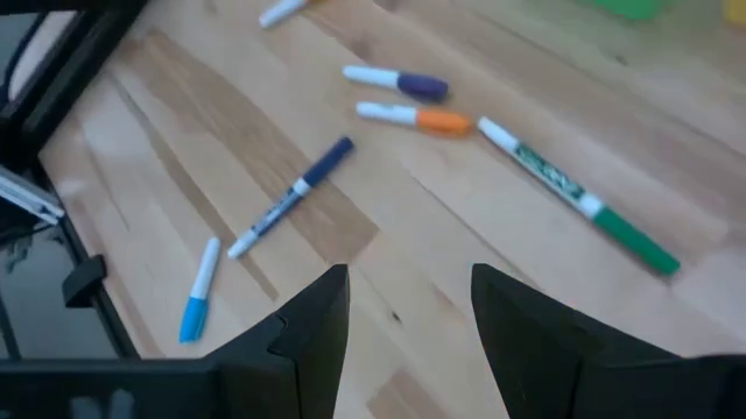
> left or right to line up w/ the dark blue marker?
Left, as far as I can tell.
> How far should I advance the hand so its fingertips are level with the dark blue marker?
18.2 centimetres.
